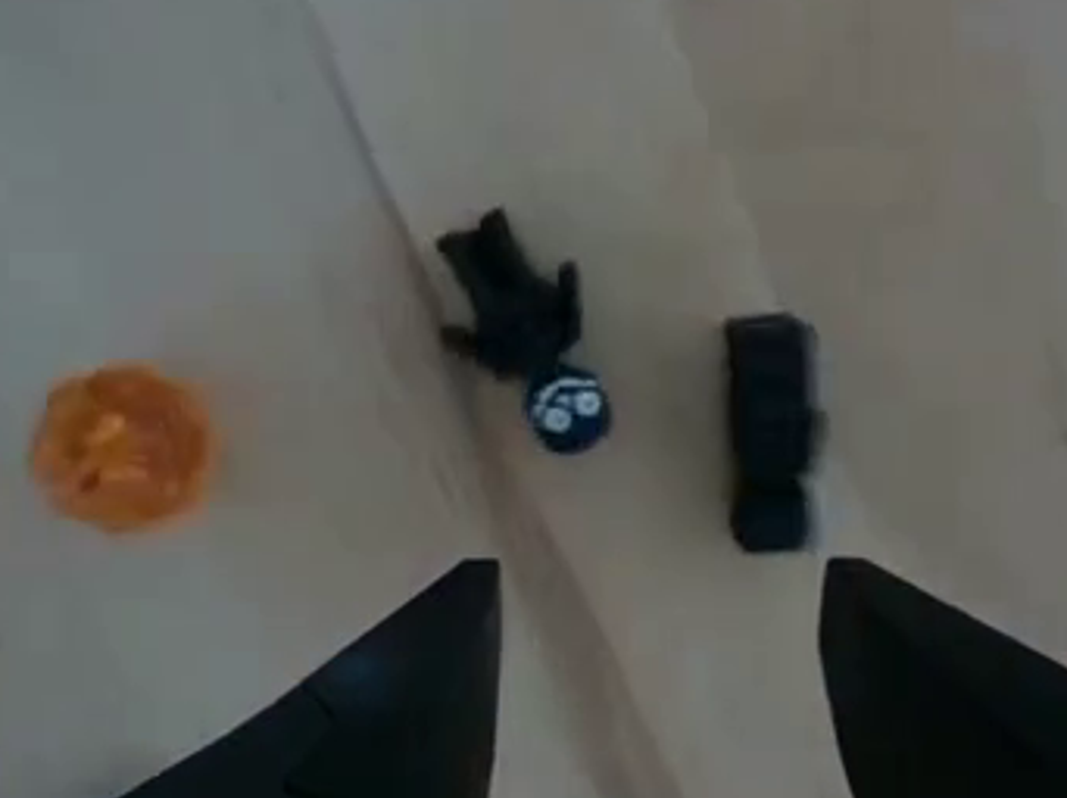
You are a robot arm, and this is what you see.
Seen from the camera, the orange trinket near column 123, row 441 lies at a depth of fourteen centimetres.
